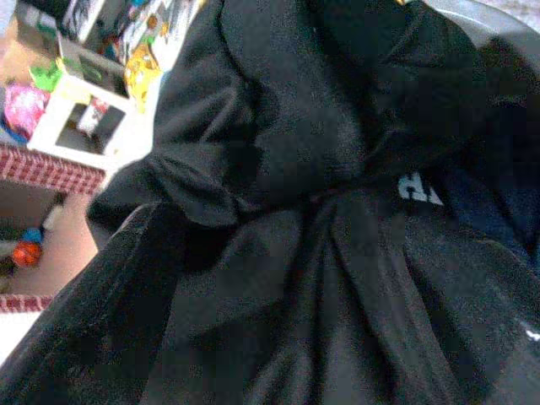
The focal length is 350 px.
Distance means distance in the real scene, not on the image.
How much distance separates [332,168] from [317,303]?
0.166ft

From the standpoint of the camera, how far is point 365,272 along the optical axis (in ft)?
0.410

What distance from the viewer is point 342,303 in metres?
0.124

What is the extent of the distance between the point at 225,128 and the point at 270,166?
2.3cm

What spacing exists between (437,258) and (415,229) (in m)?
0.014

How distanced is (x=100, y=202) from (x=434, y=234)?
122mm

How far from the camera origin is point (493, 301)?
60 millimetres

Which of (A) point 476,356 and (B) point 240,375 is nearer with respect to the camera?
(A) point 476,356

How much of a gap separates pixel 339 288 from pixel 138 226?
0.080 meters

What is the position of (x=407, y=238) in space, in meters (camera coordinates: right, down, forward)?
(0.037, 0.010, 0.093)

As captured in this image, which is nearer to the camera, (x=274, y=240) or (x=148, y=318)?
(x=148, y=318)

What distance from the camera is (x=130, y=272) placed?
6.6 centimetres

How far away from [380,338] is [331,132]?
0.239 ft

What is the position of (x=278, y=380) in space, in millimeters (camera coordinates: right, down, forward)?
(2, 60, 113)

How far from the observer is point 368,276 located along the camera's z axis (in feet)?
0.405

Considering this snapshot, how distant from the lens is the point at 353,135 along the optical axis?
0.118 m

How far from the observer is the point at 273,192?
0.427 ft

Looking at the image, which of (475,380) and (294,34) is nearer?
(475,380)

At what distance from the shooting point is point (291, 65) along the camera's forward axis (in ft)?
0.389

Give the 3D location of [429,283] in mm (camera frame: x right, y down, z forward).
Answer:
(37, 20, 81)

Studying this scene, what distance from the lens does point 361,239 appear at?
0.133 metres
